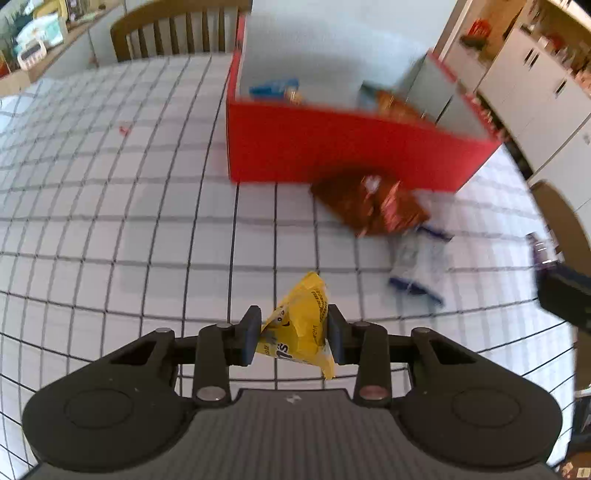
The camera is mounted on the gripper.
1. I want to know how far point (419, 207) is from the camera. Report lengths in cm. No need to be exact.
24 cm
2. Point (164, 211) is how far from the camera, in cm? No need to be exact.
25 cm
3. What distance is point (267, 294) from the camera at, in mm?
235 mm
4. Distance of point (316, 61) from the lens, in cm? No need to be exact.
34 cm
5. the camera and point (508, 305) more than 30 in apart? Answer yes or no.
no
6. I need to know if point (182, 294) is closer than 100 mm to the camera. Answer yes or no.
no
